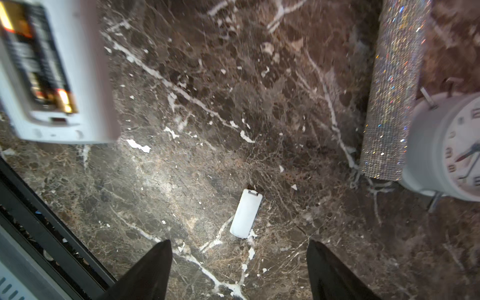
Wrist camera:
Q: Using the camera's axis convention (x right, y up, z forward), give the vector in metres that goes from the gripper's fingertips to the batteries.
A: -0.096, 0.093, -0.011
Q: How far is the microphone from the closed-fingertip point along each camera axis (x right, y up, z forward)? Report x, y, z in metres, measured from the fingertips.
A: 0.162, 0.106, 0.081
Q: With x right, y up, z forward as the camera axes, give the position of the remote control relative to the gripper's fingertips in metres.
A: -0.082, 0.090, -0.003
